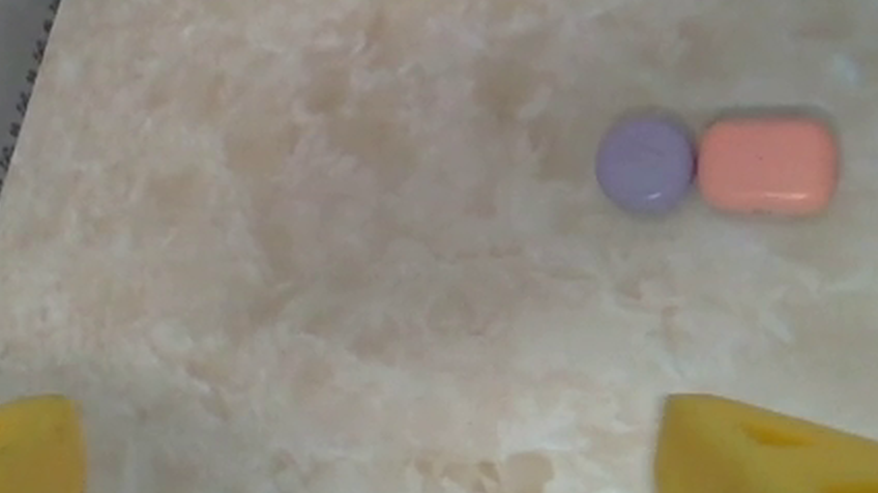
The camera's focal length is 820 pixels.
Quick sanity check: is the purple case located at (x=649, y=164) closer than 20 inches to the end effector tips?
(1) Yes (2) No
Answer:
(1)
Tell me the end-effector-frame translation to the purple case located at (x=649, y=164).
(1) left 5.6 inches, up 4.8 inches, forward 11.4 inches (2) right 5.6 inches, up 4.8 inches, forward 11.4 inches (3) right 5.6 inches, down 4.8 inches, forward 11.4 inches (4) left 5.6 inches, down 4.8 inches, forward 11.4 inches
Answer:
(3)
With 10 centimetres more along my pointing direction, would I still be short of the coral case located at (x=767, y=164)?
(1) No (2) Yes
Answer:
(2)
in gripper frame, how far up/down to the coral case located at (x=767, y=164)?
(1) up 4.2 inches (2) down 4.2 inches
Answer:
(2)
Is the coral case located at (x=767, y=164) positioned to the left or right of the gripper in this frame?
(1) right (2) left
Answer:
(1)
